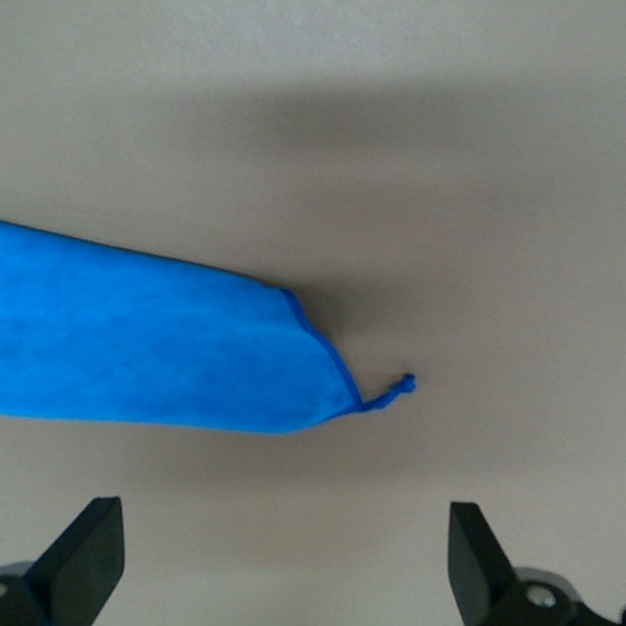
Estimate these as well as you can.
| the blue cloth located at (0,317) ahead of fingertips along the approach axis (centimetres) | 16.1 |
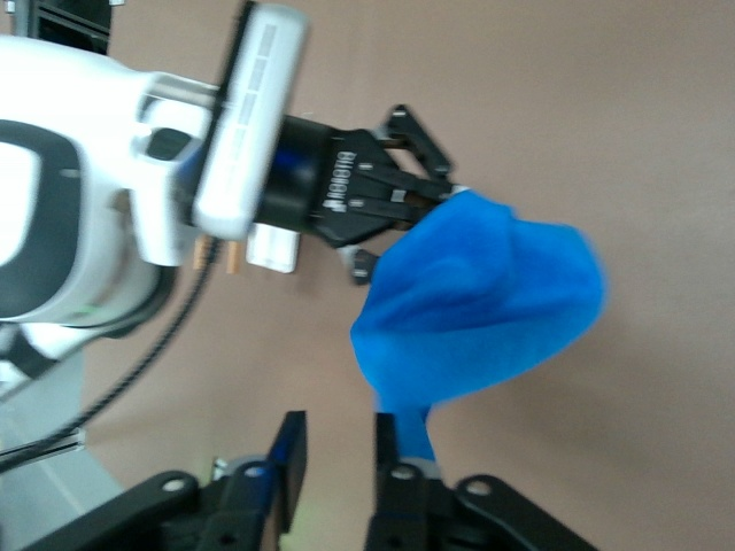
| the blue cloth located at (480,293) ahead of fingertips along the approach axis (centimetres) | 2.7 |
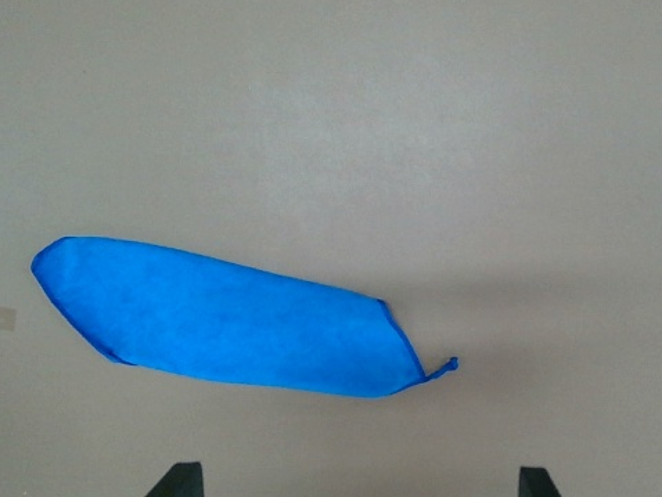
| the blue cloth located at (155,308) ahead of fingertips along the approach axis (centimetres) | 37.3 |
